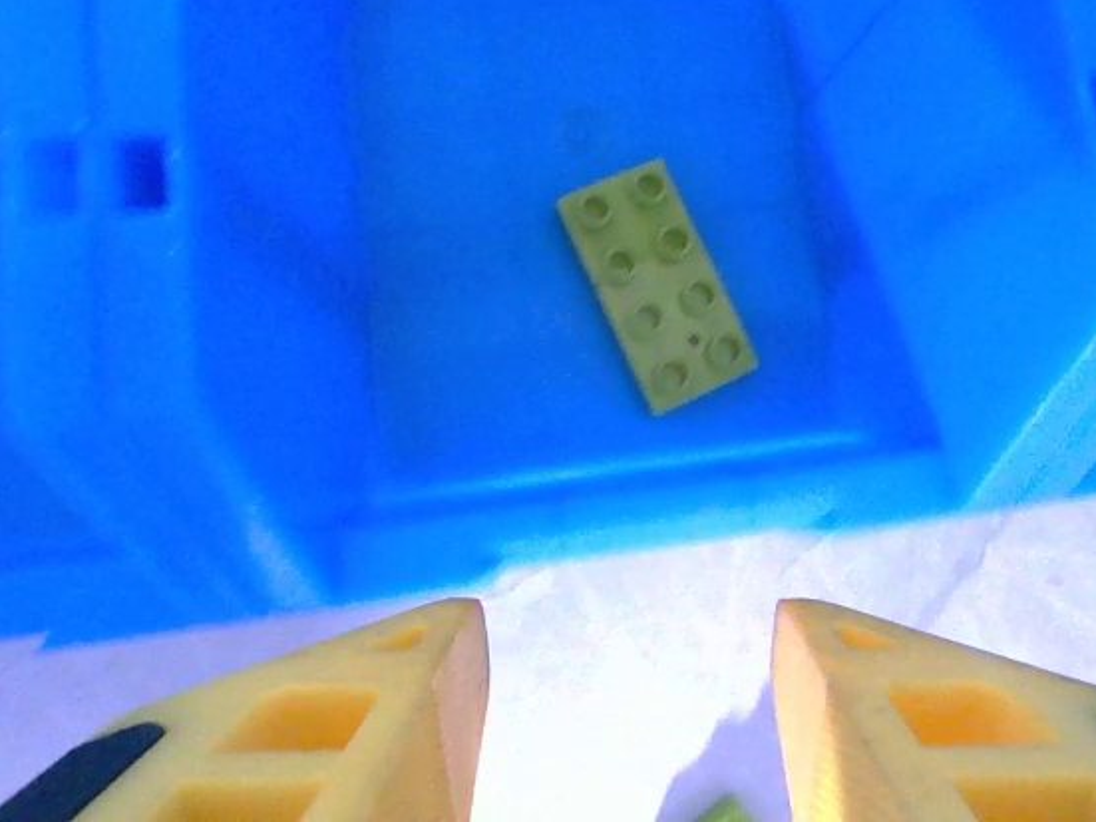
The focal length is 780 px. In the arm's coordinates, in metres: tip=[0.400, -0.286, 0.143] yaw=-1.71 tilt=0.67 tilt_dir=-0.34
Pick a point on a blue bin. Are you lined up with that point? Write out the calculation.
Blue bin: at (993, 325)
Where the gripper would land, going straight down: (558, 566)
Error right in the image ≈ 0.076 m
Error up in the image ≈ 0.049 m
Image right, in the arm's axes = (cos(yaw), sin(yaw)) = (cos(-1.71), sin(-1.71)) = (-0.139, -0.990)
Image up, in the arm's axes = (-sin(yaw), cos(yaw)) = (0.990, -0.139)
Move = error right × image right + error up × image up = 0.076 × (-0.139, -0.990) + 0.049 × (0.990, -0.139) = (0.038, -0.082) m
New position = tip + move = (0.400, -0.286) + (0.038, -0.082) = (0.438, -0.368) m
Distance to move = √(0.038² + (-0.082)²) = 0.090 m
Lined up (within 0.02 m)? 0.090 ≥ 0.02, so no
